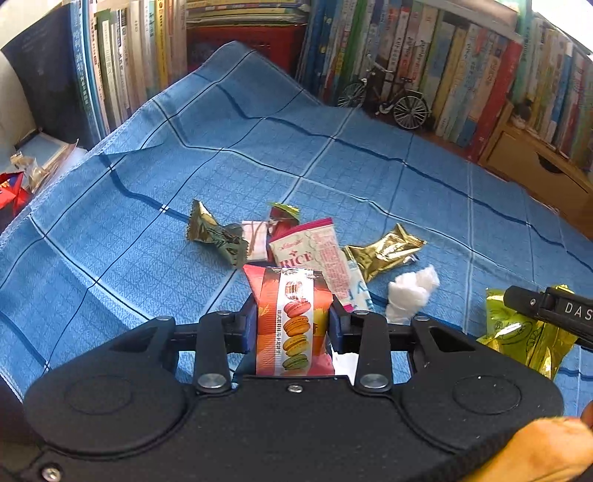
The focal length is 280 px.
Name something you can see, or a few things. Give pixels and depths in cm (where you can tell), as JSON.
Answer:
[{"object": "red-orange macaron wrapper", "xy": [293, 297], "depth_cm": 12.0}, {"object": "blue checked cloth", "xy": [259, 148], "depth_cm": 34.4}, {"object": "pink rice-cracker wrapper", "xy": [315, 252], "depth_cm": 22.7}, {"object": "red packet", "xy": [11, 193]}, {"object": "gold foil wrapper", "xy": [382, 252], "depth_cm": 23.6}, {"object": "white tissue wad", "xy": [411, 293], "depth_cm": 20.7}]

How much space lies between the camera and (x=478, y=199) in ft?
1.097

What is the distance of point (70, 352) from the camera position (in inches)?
6.69

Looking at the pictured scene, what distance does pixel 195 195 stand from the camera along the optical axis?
0.947 feet

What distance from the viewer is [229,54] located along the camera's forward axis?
376mm

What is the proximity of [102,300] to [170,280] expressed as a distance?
7.1 centimetres

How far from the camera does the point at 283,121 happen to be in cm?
39.1

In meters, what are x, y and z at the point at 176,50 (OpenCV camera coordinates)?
(-0.219, -0.341, 0.397)

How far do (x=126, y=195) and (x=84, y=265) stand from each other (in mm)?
98

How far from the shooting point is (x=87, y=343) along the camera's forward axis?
7.03 inches

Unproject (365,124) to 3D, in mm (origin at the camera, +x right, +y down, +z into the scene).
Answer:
(112, -174, 406)

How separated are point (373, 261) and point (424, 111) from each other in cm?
34.3

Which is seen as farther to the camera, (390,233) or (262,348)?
(390,233)

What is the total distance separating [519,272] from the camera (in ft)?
0.843

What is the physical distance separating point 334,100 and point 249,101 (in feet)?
0.475

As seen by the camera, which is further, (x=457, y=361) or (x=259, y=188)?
(x=259, y=188)

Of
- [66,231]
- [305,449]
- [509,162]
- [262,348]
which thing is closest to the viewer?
[305,449]

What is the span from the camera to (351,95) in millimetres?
425
